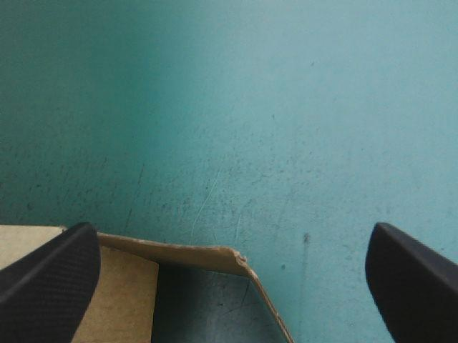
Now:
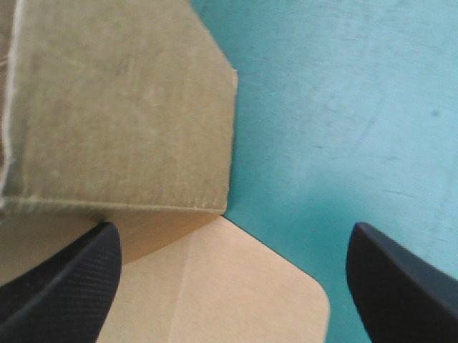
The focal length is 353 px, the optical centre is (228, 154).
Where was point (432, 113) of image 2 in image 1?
[282, 267]
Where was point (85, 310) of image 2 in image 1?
on the gripper
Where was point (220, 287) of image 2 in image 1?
out of view
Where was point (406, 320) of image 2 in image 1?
on the gripper
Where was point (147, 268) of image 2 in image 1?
out of view
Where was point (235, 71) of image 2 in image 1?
[154, 261]
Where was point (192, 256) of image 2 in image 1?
out of view
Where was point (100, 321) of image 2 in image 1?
on the gripper
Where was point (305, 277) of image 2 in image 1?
out of view
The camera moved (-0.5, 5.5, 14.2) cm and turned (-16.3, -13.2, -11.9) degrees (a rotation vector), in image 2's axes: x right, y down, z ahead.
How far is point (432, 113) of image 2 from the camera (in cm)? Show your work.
Match in image 1: (282, 267)
Lens distortion: small
With the camera's turn undone = (282, 267) rotated by (16.3, 13.2, 11.9) degrees = (350, 184)
Parallax in x = 350 - 432 = -82 px
Pixels from centre = 350 - 228 = 122 px
Depth = (focal length * move right - pixels from centre * move ahead) / parallax = (353 * (-0.5) - 122 * 14.2) / (-82) = (-176.5 - 1732.4) / (-82) = -1908.9 / (-82) = 23.3 cm
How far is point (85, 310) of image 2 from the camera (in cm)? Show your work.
Match in image 1: it moves with the camera, so can't triangulate
Estimated depth ~ 9.7 cm
